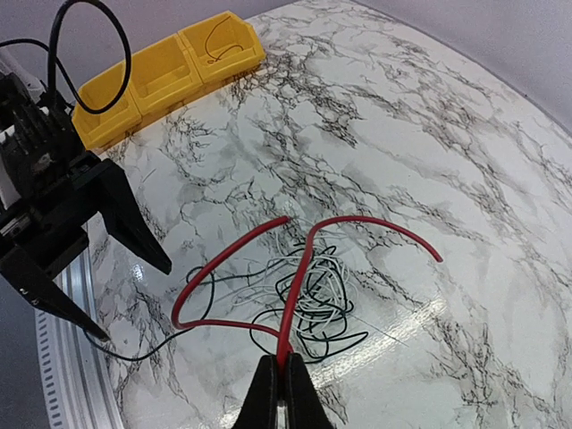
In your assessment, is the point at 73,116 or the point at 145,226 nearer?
the point at 145,226

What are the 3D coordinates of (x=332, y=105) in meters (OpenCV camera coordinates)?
(0.078, -0.157, 0.428)

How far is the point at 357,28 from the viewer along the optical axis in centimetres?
55.6

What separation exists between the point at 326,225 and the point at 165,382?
23.5 centimetres

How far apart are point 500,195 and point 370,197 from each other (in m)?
0.16

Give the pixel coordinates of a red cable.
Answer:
(303,258)

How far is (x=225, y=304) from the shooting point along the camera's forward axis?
29.9cm

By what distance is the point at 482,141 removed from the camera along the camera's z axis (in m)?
0.34

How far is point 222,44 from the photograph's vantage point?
597 millimetres

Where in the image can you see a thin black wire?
(215, 59)

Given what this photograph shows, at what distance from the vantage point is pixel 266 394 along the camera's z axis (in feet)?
0.23

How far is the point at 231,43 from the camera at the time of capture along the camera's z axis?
0.60 m

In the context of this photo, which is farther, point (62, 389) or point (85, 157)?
point (62, 389)

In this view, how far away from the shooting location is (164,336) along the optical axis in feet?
0.95

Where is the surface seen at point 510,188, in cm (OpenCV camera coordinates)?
(27.8, -2.9, 29.7)

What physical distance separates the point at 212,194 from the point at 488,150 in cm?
36.3

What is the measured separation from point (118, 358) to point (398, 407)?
288mm

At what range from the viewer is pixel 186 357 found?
0.28 m

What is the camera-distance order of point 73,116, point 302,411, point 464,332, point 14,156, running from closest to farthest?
point 302,411, point 14,156, point 464,332, point 73,116
